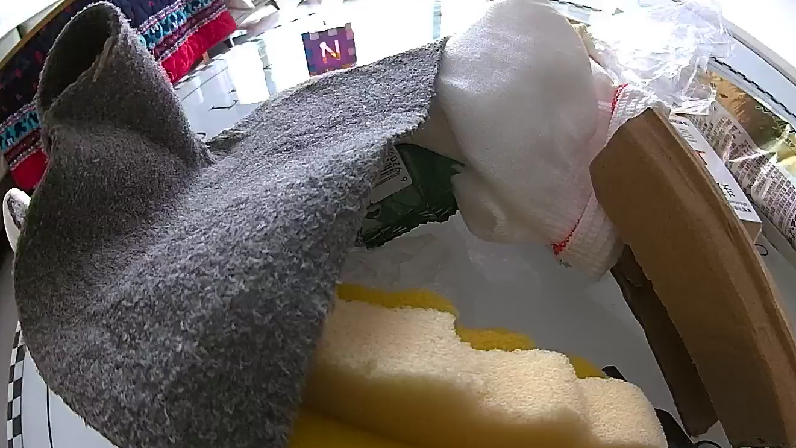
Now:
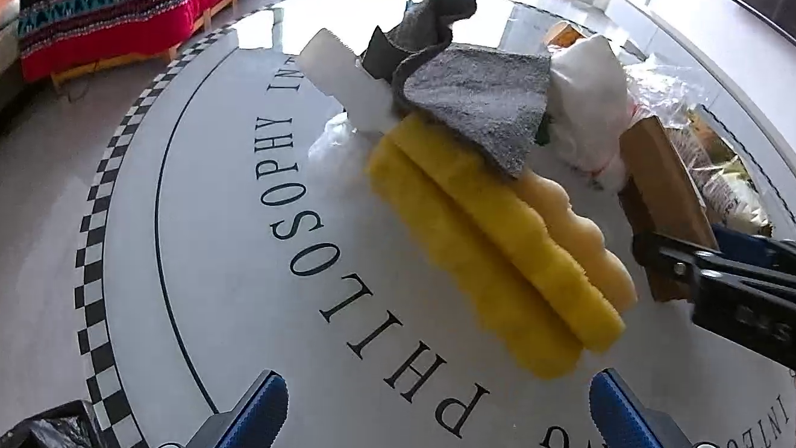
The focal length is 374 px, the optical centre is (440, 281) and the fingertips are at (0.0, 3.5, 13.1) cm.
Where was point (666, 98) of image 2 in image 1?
[666, 62]
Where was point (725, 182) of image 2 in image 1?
[783, 176]
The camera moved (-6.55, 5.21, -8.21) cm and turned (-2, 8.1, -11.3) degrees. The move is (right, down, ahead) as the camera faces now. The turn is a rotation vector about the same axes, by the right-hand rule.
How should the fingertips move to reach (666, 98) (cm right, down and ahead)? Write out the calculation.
Same point in image 1: (666, 62)
Lens distortion: too large to triangulate
Estimated depth ~ 21.3 cm
Right of the camera ~ 16.6 cm
Down from the camera ~ -13.4 cm
From the fingertips = (right, down, depth) - fingertips = (16.6, -13.4, 21.3) - (0.0, 3.5, 13.1) = (16.6, -16.9, 8.2) cm
Would the fingertips close on that exact spot? no
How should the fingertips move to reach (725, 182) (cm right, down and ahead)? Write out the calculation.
Same point in image 1: (783, 176)
Lens distortion: too large to triangulate
Estimated depth ~ 22.0 cm
Right of the camera ~ 22.1 cm
Down from the camera ~ -7.7 cm
From the fingertips = (right, down, depth) - fingertips = (22.1, -7.7, 22.0) - (0.0, 3.5, 13.1) = (22.1, -11.2, 8.9) cm
Would the fingertips close on that exact spot? no
